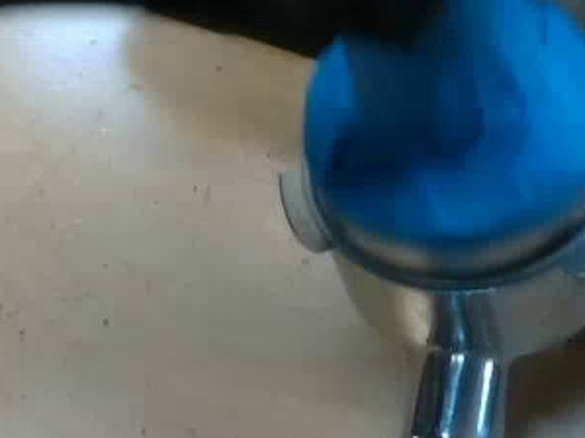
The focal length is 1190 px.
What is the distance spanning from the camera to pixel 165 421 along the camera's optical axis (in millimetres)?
265

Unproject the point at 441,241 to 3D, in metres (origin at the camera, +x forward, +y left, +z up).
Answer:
(0.183, -0.023, -0.003)

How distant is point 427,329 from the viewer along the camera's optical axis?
212 mm

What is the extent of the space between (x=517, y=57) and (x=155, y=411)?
0.13 m

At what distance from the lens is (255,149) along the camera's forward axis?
31.3 centimetres

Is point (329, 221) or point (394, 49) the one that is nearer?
point (394, 49)

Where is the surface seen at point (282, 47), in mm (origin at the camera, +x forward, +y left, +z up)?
(336, 3, 48)

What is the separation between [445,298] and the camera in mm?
198

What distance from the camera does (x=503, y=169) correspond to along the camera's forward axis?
0.18m

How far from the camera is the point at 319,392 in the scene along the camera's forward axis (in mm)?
261

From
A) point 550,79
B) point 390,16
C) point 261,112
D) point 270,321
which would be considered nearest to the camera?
point 390,16

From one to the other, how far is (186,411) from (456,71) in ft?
0.41

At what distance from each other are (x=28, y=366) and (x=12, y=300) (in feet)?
0.07

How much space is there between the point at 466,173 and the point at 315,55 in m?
0.16

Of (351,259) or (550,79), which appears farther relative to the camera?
(351,259)

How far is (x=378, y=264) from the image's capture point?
199 mm

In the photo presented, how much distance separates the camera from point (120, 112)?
333mm
